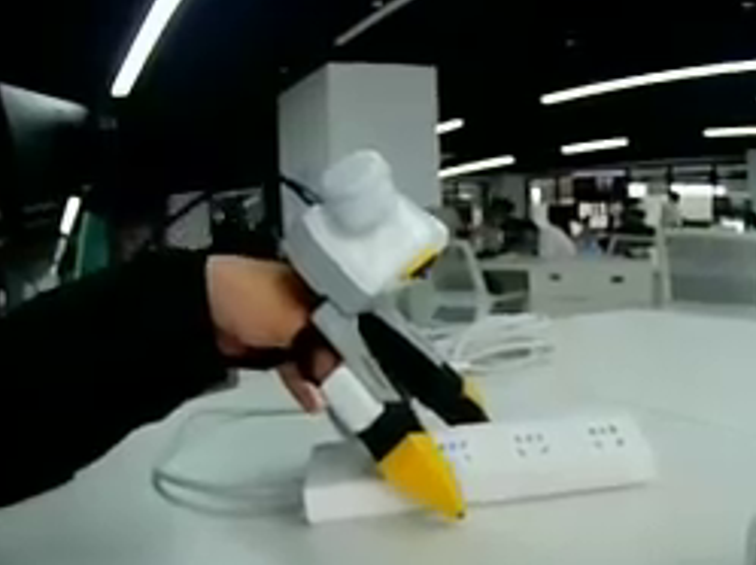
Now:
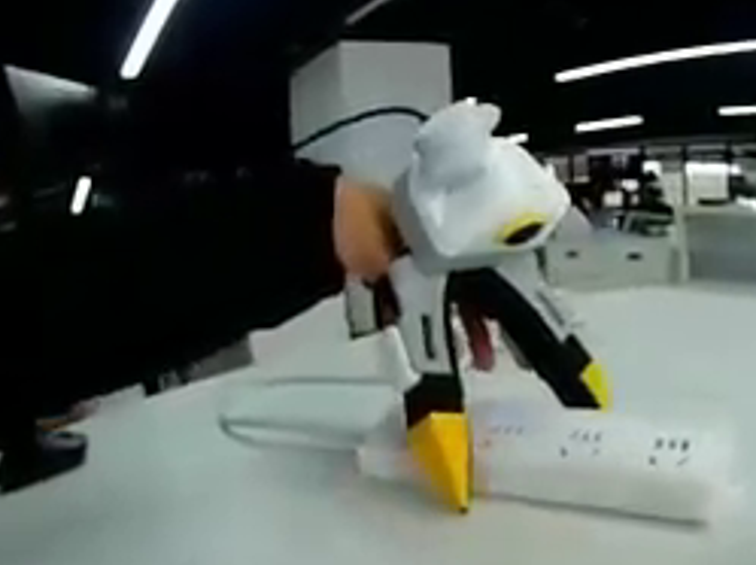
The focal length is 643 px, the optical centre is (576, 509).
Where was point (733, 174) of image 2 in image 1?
[717, 195]
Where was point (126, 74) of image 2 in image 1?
[116, 93]
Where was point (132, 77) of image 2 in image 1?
[122, 96]
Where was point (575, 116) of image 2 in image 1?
[561, 138]
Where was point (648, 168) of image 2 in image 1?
[632, 190]
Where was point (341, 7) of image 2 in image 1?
[330, 29]
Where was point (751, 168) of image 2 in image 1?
[736, 189]
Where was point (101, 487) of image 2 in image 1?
[89, 503]
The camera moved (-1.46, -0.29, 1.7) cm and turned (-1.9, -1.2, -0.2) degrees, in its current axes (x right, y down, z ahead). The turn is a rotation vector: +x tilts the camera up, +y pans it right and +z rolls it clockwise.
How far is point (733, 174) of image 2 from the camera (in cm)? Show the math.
Match in image 1: (717, 195)
Lens distortion: too large to triangulate
Depth ≈ 469.1 cm
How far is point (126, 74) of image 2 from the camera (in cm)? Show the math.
Match in image 1: (116, 93)
Lens distortion: too large to triangulate
Depth ≈ 292.9 cm
